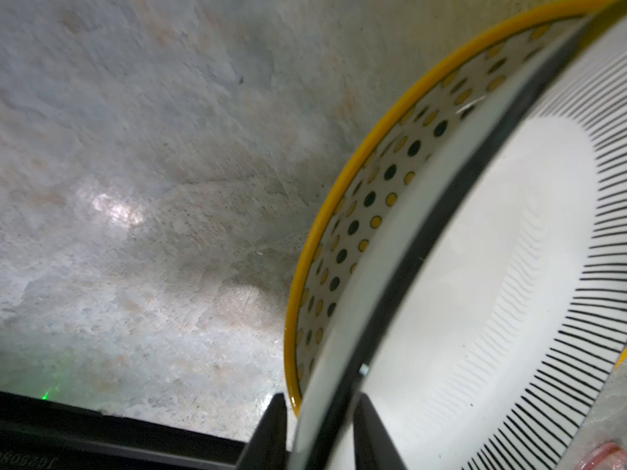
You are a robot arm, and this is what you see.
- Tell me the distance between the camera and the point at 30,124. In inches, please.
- It's about 3.5 inches away.
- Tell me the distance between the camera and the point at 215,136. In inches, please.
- It's about 4.0 inches away.
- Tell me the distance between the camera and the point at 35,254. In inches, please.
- It's about 3.9 inches away.
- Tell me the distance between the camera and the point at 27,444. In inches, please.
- It's about 4.8 inches away.
